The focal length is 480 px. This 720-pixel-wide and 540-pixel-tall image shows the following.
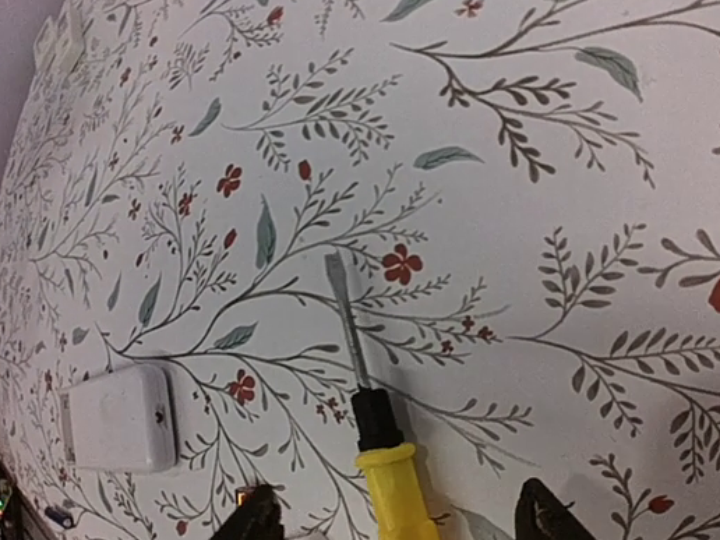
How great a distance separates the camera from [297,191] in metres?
0.192

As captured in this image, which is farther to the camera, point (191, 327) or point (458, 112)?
point (191, 327)

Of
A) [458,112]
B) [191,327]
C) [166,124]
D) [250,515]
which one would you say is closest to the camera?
[250,515]

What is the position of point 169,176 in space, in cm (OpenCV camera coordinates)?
(-10.8, -5.2, 25.2)

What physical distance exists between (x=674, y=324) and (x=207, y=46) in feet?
0.912

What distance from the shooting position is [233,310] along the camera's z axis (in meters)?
0.203

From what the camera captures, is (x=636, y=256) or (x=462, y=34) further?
(x=462, y=34)

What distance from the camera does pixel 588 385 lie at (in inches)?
4.69

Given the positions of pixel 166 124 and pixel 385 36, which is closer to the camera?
pixel 385 36

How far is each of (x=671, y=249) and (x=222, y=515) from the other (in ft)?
0.669

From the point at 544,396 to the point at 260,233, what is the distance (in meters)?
0.131

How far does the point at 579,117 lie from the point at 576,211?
3.1cm

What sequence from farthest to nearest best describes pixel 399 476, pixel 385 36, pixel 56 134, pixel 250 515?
pixel 56 134, pixel 385 36, pixel 399 476, pixel 250 515

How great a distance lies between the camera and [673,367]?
0.106 meters

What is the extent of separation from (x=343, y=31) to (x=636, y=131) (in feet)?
0.437

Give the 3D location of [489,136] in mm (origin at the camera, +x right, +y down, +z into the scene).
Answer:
(42, -44, 148)

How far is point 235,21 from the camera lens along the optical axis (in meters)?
0.248

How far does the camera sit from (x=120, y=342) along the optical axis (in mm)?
257

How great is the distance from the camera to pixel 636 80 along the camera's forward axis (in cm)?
12.1

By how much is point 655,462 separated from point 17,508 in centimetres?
53.2

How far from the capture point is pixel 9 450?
1.268 feet

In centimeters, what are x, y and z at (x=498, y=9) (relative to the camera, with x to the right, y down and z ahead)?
(5.0, -9.6, 15.2)

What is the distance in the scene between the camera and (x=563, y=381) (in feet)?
0.404
